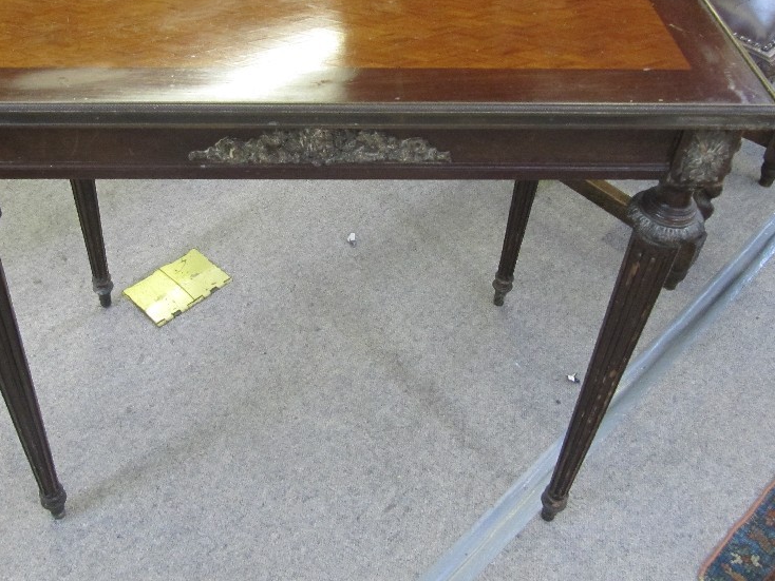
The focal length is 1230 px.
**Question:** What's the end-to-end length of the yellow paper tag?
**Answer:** roughly 0.13 metres

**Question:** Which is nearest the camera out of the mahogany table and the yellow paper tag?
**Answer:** the mahogany table

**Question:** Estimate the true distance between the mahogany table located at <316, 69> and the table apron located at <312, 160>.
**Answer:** roughly 0.09 metres

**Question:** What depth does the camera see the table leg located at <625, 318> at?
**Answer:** roughly 1.29 metres

